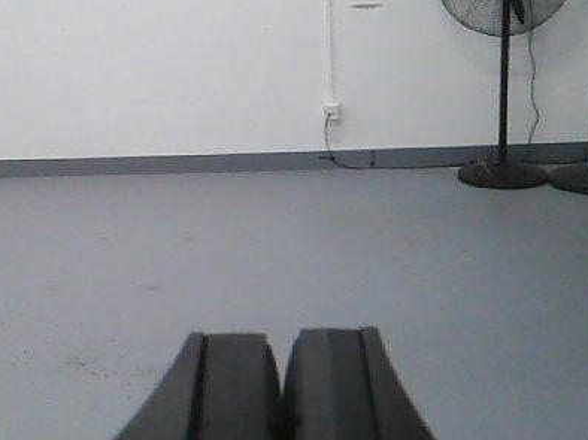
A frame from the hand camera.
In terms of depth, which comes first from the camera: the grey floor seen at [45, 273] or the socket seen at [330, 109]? grey floor
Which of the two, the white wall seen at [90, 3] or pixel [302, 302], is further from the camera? white wall seen at [90, 3]
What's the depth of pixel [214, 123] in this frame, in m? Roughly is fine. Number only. 3.73
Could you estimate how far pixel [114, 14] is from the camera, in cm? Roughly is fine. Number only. 358
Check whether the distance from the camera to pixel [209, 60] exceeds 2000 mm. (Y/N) Y
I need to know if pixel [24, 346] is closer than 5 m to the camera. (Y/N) Y
